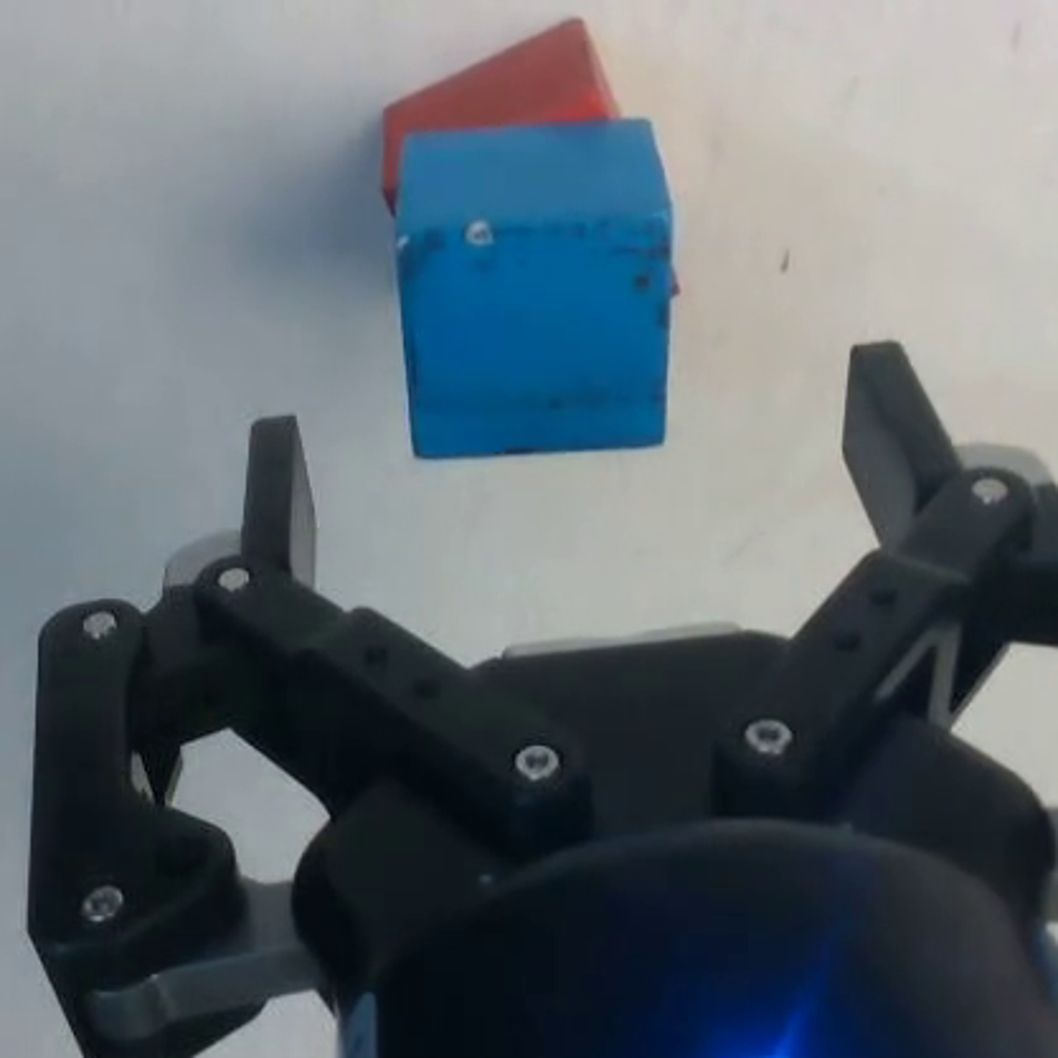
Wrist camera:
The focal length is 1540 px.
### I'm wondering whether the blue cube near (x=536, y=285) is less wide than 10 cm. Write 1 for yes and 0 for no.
1

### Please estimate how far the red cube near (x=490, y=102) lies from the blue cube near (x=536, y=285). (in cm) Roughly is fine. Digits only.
7

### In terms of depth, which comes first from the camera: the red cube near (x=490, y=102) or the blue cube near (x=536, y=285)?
blue cube

